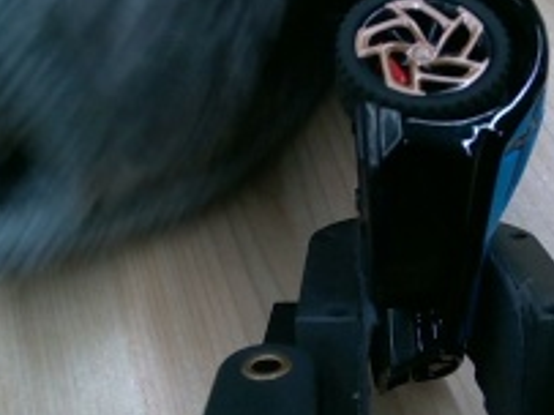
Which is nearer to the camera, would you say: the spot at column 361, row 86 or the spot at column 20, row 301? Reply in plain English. The spot at column 361, row 86, by the look of it.
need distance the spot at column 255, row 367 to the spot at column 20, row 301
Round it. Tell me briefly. roughly 8 cm
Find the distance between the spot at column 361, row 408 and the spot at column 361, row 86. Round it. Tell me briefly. Best guess: 4 cm.
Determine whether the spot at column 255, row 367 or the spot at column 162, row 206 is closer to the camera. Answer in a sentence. The spot at column 255, row 367 is nearer.
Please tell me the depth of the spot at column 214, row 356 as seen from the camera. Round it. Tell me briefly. Around 12 cm.
